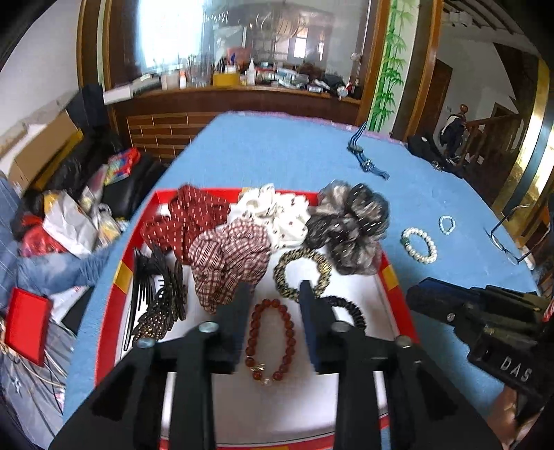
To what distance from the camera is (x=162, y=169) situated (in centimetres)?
90.5

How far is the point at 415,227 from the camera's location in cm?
30.0

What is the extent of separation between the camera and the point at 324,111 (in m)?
0.73

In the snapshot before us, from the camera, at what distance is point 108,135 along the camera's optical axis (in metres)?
0.76

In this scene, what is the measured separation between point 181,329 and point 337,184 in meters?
0.22

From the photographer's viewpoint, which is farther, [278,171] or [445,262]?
[278,171]

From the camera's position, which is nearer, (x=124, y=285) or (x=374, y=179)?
(x=124, y=285)

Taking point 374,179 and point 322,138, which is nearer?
point 374,179

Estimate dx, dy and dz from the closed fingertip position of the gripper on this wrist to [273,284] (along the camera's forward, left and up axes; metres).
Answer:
(0.064, 0.002, -0.015)

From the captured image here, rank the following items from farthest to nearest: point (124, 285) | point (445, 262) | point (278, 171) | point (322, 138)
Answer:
point (322, 138), point (278, 171), point (445, 262), point (124, 285)

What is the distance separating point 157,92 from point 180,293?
91.3 cm

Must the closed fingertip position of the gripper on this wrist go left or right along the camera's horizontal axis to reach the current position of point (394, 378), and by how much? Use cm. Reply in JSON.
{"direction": "right", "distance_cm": 4.1}

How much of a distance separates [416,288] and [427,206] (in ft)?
1.09

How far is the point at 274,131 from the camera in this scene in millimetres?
514

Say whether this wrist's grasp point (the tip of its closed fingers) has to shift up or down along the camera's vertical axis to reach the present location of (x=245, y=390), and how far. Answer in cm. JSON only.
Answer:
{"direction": "down", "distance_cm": 8.7}

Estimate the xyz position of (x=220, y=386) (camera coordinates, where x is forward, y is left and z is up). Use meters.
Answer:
(0.127, 0.042, -0.119)

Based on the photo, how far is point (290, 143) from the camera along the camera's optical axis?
0.47 metres

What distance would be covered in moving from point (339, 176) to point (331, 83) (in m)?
0.58

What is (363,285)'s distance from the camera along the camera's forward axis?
0.21 metres

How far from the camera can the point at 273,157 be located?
0.40 m

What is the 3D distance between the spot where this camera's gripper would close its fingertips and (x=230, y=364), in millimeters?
66

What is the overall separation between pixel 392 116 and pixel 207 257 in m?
1.11

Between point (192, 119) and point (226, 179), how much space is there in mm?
630

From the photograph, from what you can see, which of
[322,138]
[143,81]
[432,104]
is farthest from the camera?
[432,104]

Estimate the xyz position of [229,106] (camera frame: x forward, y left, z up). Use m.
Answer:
(0.712, 0.178, 0.489)

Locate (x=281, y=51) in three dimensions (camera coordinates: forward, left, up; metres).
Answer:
(0.685, -0.027, 0.789)

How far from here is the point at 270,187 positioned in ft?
0.81
